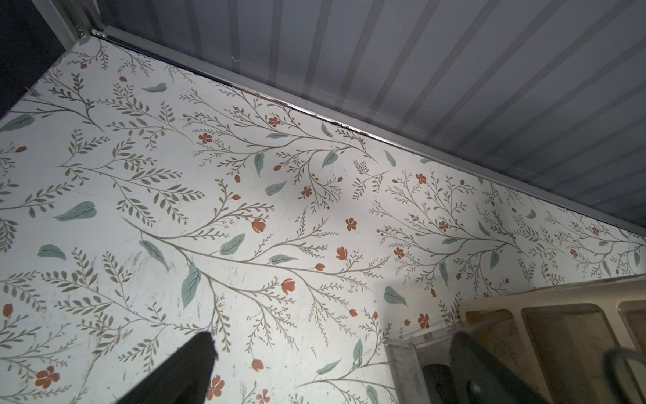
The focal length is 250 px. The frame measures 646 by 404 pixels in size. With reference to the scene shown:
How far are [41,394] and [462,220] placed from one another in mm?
480

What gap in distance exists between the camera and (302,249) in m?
0.294

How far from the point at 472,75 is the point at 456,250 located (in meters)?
0.224

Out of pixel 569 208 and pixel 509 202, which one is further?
pixel 569 208

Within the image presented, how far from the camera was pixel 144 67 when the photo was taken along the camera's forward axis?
0.332m

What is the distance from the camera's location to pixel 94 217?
0.835ft

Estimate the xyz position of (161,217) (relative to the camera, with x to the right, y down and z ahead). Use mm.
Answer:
(-172, 16, 270)

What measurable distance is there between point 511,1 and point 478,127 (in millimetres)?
170

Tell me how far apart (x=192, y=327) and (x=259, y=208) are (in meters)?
0.130

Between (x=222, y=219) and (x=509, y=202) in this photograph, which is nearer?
(x=222, y=219)

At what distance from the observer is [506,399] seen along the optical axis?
0.064 metres

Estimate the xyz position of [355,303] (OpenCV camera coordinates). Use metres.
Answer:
(0.038, 0.110, 0.286)

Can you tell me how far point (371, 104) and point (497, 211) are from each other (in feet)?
0.863

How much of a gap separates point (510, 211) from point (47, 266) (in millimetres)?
591

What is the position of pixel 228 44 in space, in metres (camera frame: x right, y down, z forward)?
(-0.135, -0.212, 0.360)

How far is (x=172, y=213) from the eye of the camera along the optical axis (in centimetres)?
27.4

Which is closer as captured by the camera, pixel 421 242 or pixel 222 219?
pixel 222 219

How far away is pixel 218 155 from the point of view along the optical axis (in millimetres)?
312

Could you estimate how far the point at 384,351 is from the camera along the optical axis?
0.274 m

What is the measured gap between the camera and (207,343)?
0.301 ft

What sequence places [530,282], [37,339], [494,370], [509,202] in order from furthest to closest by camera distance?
[509,202] → [530,282] → [37,339] → [494,370]

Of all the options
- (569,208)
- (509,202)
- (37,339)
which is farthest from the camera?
(569,208)

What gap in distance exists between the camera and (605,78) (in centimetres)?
29.1
